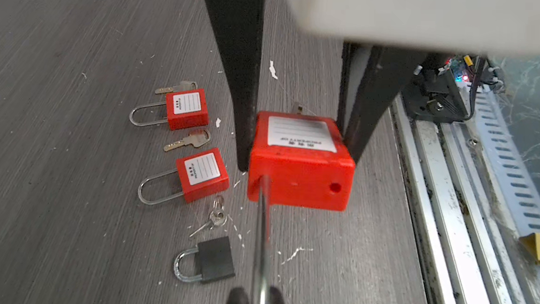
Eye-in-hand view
**Which way would a fan aimed from the labelled red padlock @ [298, 153] at the key @ [186, 85] push the air, left or right as seen by the camera?**
left

**If the labelled red padlock @ [298, 153] and the small black padlock @ [214, 251] were swept rightward together in the camera's view, which of the small black padlock @ [214, 251] or the labelled red padlock @ [298, 153] would be at the back, liable to be bumped from behind?**
the small black padlock

**Which of the labelled red padlock @ [298, 153] or the key @ [186, 85] could the wrist camera touch with a longer straight move?**
the key

**At a constant speed, which of the small black padlock @ [214, 251] or the key @ [186, 85] would the camera reach sooner if heading straight for it?**
the small black padlock

**Should the operator aim the camera further right or left to push the key @ [186, 85] out of the frame sooner?**
right

**Were the two exactly the same model, which would appear tinier in this gripper's view, the small black padlock @ [214, 251] or the labelled red padlock @ [298, 153]?**
the small black padlock

